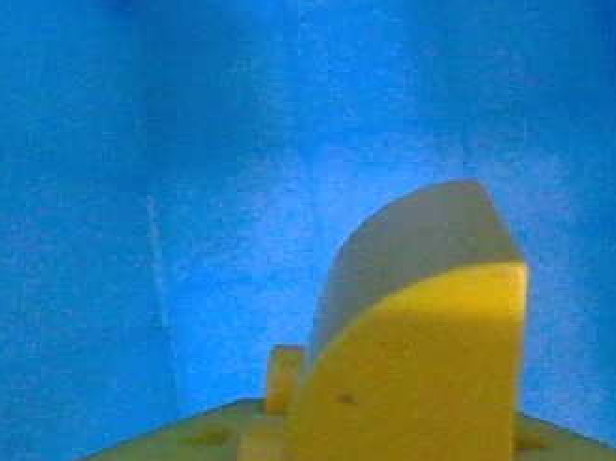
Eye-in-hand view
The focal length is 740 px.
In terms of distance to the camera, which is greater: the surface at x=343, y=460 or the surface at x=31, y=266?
Farther: the surface at x=31, y=266
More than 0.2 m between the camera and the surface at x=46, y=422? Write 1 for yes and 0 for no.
0
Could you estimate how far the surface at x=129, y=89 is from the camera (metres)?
About 0.192 m from the camera.
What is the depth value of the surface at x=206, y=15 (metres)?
Around 0.199 m.
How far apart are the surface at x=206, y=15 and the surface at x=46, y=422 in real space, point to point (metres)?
It comes to 0.113 m.
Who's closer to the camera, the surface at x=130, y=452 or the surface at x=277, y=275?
The surface at x=130, y=452 sits closer.
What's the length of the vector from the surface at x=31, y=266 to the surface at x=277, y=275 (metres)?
I get 0.068 m.
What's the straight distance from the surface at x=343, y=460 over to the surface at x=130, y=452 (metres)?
They're about 0.027 m apart.
